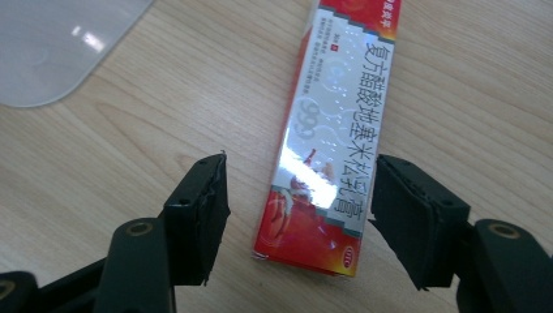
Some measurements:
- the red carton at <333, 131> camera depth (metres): 0.120
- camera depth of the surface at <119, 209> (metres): 0.130
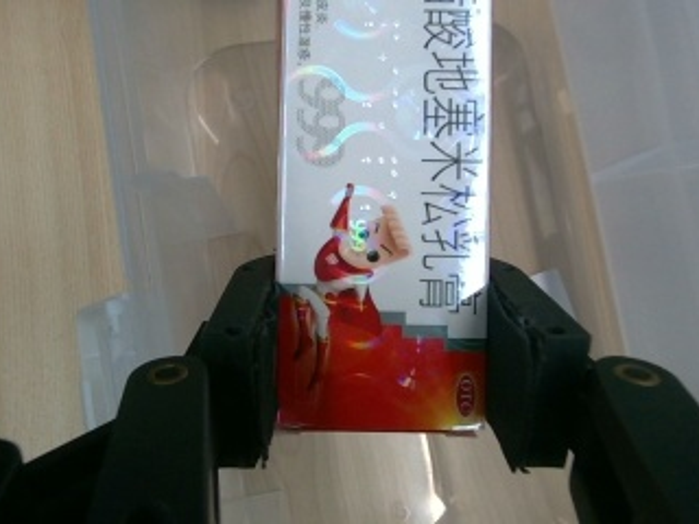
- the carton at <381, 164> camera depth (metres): 0.089
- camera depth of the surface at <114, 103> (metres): 0.223
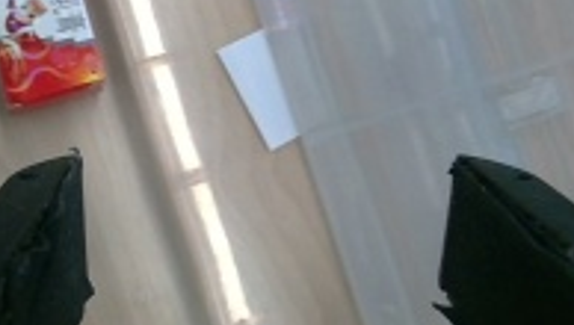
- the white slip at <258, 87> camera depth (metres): 0.296
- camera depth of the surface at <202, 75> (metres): 0.290
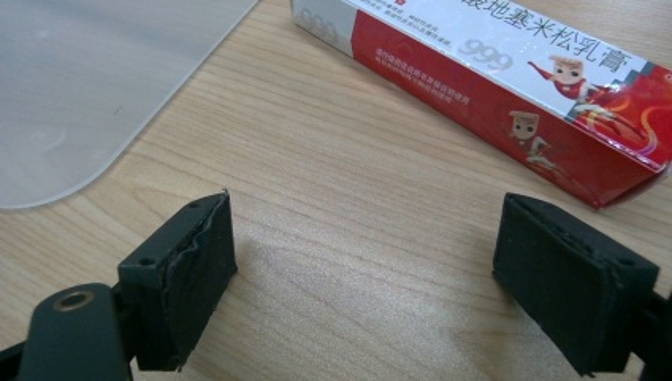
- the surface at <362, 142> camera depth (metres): 0.125
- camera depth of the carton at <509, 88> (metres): 0.104
